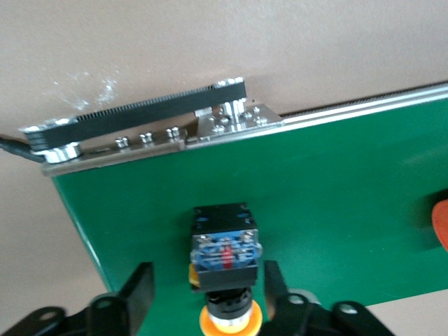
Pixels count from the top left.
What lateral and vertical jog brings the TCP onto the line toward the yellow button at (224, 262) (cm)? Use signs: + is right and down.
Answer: [0.9, -1.8]
